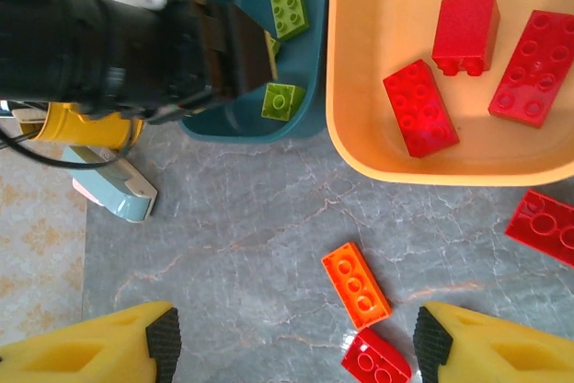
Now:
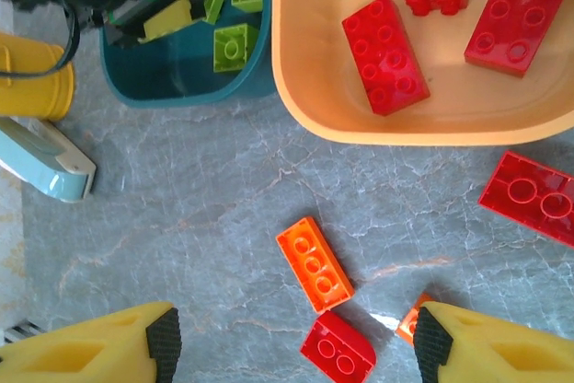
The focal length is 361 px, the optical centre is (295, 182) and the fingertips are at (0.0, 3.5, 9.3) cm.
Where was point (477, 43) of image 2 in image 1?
[499, 100]
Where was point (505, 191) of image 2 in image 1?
[528, 224]
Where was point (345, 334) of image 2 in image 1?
[383, 349]
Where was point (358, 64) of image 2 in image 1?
[397, 115]
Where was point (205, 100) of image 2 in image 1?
[258, 140]
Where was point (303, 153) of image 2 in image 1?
[347, 186]
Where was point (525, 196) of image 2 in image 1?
[546, 229]
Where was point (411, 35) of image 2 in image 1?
[443, 92]
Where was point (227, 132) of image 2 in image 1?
[279, 165]
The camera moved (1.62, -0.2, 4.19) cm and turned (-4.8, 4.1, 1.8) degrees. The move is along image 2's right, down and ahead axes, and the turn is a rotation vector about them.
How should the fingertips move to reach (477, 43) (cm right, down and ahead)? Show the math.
Same point in image 1: (499, 100)
Lens distortion: small
Without the rotation = (499, 100) rotated by (4.8, -4.1, -1.8) degrees = (467, 65)
Disparity in y = 65 - 43 = 22 px
Pixels from centre = 65 - 182 = -117 px
Depth = (focal length * move down - pixels from centre * move ahead) / disparity = (361 * (-0.2) - (-117) * 4.19) / 22 = (-72.2 - (-490.23)) / 22 = 418.03 / 22 = 19.0 cm
Right of the camera = (x - centre x) * depth / focal length = (477 - 295) * 19.0 / 361 = 9.6 cm
Down from the camera = (y - centre y) * depth / focal length = (43 - 182) * 19.0 / 361 = -7.3 cm
From the fingertips = (right, down, depth) - fingertips = (9.6, -7.3, 19.0) - (0.0, 3.5, 9.3) = (9.6, -10.8, 9.7) cm
Would the fingertips close on that exact spot? no
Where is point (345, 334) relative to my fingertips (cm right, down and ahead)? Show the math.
Same point in image 1: (383, 349)
Lens distortion: small
Without the rotation = (383, 349) rotated by (4.8, -4.1, -1.8) degrees = (358, 309)
Disparity in y = 309 - 334 = -25 px
Pixels from centre = 309 - 182 = 127 px
Depth = (focal length * move down - pixels from centre * move ahead) / disparity = (361 * (-0.2) - 127 * 4.19) / (-25) = (-72.2 - 532.13) / (-25) = -604.33 / (-25) = 24.2 cm
Right of the camera = (x - centre x) * depth / focal length = (345 - 295) * 24.2 / 361 = 3.4 cm
Down from the camera = (y - centre y) * depth / focal length = (334 - 182) * 24.2 / 361 = 10.2 cm
From the fingertips = (right, down, depth) - fingertips = (3.4, 10.2, 24.2) - (0.0, 3.5, 9.3) = (3.4, 6.7, 14.9) cm
Would the fingertips close on that exact spot? no
